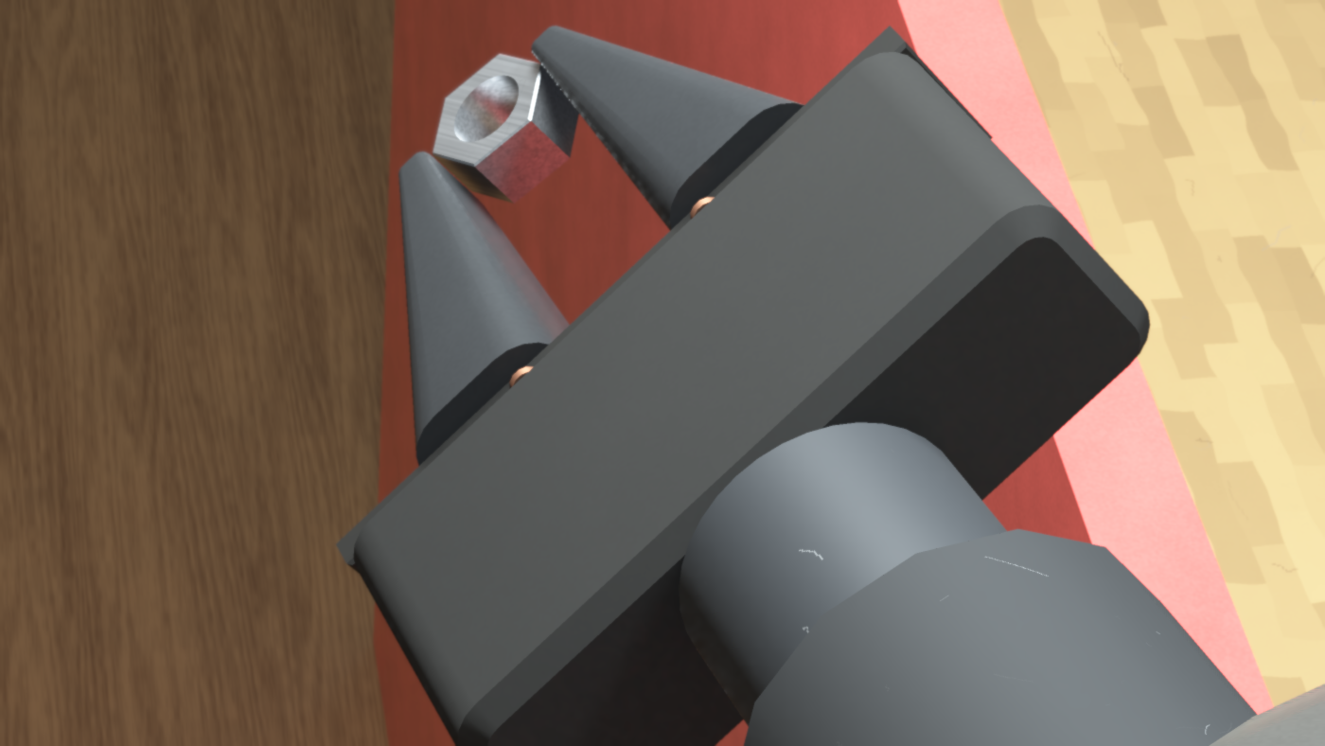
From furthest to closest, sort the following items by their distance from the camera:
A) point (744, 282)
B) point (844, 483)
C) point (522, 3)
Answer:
1. point (522, 3)
2. point (744, 282)
3. point (844, 483)

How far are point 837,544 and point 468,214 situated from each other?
122 millimetres

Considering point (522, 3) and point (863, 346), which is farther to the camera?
point (522, 3)

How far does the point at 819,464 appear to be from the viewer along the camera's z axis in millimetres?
463

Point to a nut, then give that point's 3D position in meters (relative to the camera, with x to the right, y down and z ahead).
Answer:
(505, 129), at (-0.024, -0.037, 0.566)

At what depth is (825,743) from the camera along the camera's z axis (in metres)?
0.423

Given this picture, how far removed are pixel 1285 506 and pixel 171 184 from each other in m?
1.294

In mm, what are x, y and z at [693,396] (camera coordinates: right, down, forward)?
(4, 3, 487)

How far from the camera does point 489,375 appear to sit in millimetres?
519

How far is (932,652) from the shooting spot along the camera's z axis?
42.0 cm

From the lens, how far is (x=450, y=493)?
0.506m

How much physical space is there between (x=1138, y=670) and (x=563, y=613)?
0.300 feet

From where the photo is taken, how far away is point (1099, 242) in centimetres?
104.3

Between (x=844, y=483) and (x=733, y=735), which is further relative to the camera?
(x=733, y=735)

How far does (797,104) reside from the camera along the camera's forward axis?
515mm

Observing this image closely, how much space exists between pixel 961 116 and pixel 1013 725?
0.110 meters

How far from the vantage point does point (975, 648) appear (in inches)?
16.45

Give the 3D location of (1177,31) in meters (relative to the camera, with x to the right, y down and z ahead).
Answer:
(0.154, -0.102, 1.122)
